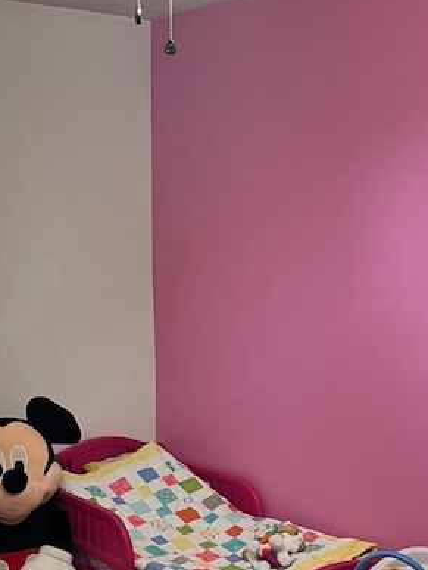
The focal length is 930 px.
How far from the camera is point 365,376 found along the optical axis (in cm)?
341

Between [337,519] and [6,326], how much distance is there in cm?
151

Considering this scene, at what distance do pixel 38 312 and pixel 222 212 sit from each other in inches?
34.3

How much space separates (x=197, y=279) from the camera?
13.3ft

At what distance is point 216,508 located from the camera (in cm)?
382

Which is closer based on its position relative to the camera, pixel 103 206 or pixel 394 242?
pixel 394 242

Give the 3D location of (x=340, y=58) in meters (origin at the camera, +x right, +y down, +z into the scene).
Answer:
(0.44, -0.80, 3.46)

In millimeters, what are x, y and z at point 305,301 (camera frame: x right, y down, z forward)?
(345, 66, 3620)

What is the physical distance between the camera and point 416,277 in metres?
3.25

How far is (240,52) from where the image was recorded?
380 cm

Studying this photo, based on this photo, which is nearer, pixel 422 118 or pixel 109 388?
pixel 422 118

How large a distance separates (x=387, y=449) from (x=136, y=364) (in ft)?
4.31

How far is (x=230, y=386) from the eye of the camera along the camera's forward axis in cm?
393

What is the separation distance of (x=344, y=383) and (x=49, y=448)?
118cm

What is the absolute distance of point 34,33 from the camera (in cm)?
378

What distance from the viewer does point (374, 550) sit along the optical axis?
10.9 ft

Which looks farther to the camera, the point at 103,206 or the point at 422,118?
the point at 103,206

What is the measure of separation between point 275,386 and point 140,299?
2.68 feet

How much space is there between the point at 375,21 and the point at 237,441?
1.72 metres

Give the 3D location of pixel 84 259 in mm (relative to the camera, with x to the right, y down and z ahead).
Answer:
(-559, -107, 3989)

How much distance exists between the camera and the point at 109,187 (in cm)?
407
